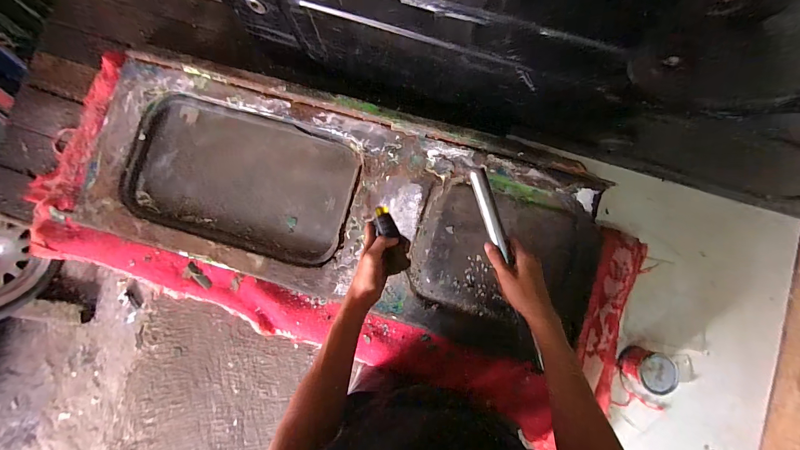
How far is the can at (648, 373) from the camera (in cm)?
65.9
